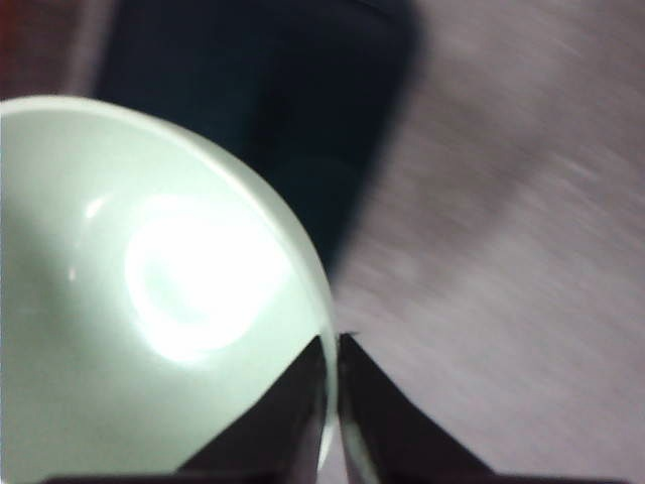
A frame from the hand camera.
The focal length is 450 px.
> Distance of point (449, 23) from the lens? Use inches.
8.7 in.
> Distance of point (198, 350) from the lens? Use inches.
6.7 in.
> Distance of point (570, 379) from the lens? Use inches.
9.2 in.
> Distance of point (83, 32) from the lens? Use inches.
9.9 in.
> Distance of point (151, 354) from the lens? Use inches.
6.7 in.
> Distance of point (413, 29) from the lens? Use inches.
8.5 in.
